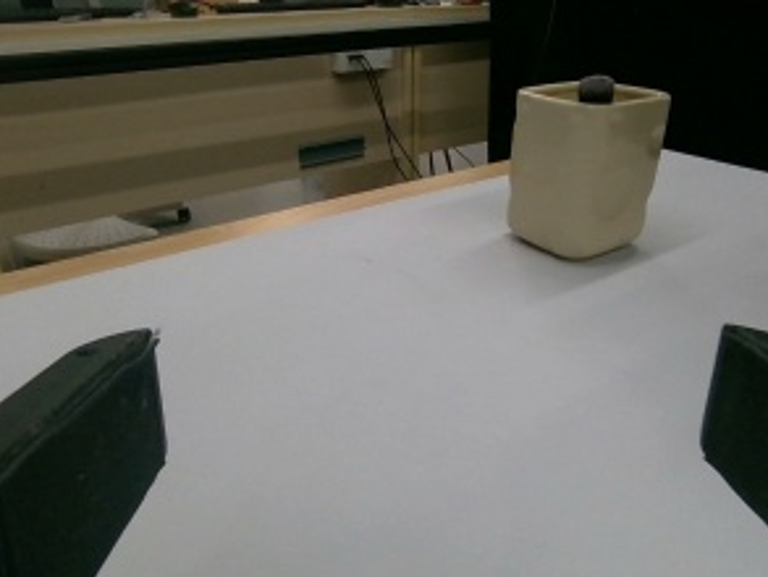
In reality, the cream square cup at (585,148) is 3.8 inches wide.
